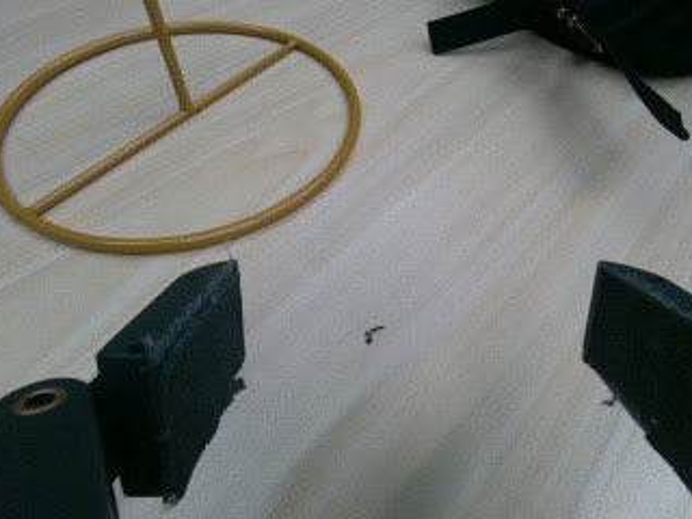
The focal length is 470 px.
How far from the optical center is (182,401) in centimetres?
7.2

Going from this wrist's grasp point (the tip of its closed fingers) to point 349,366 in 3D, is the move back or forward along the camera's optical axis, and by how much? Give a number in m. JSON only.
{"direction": "forward", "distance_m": 0.036}

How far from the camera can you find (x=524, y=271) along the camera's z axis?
168 mm

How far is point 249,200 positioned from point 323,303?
2.25 inches

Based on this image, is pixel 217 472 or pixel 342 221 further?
pixel 342 221

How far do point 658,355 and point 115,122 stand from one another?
0.23m

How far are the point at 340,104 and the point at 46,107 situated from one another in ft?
0.45

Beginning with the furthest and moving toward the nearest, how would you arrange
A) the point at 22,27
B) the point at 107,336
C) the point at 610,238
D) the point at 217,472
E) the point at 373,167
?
1. the point at 22,27
2. the point at 373,167
3. the point at 610,238
4. the point at 107,336
5. the point at 217,472

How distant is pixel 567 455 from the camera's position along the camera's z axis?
0.13 m

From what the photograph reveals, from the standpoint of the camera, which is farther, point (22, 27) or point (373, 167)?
point (22, 27)

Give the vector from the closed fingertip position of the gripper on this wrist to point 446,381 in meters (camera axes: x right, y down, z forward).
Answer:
(0.015, 0.030, 0.031)

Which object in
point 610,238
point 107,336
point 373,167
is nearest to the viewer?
point 107,336

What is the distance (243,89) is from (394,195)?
3.94 inches

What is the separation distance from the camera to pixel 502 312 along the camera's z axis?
158 millimetres

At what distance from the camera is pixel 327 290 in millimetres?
165

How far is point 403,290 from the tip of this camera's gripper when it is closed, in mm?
52

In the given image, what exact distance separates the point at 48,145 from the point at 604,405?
23.9 cm

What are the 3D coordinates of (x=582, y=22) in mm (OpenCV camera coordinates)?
(111, -111, 212)

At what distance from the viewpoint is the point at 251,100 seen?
0.750ft

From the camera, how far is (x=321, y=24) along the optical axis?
0.887 ft

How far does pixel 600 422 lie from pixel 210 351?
0.386 feet

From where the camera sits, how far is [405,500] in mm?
125

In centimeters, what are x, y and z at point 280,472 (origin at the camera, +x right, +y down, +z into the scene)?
(-1.8, 5.9, 13.1)

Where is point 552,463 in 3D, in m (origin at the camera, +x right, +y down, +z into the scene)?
(0.059, 0.058, 0.129)

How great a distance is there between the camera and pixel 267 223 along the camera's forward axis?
0.597 ft

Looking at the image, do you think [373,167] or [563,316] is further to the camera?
[373,167]

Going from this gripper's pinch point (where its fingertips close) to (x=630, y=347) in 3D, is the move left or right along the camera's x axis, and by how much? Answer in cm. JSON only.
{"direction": "right", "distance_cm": 3.5}
